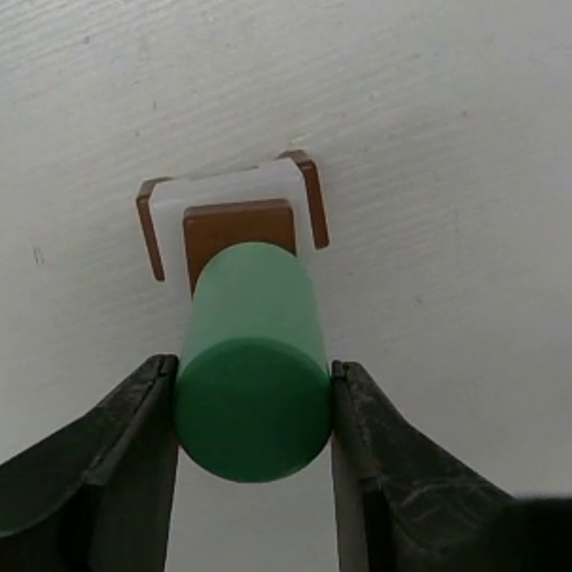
> Of the statements the wood block tower is nearer or the green cylinder at [249, 353] is nearer, regarding closeness to the lens, which one is an error?
A) the wood block tower is nearer B) the green cylinder is nearer
A) the wood block tower is nearer
> Trimming the image from the top edge downward, which of the green cylinder at [249, 353] or the wood block tower stays visible longer?
A) the green cylinder B) the wood block tower
A) the green cylinder
> A list sorted from nearest to farthest from the camera puts the wood block tower before the green cylinder at [249, 353]. Is that order correct or wrong?
A) correct B) wrong
B) wrong
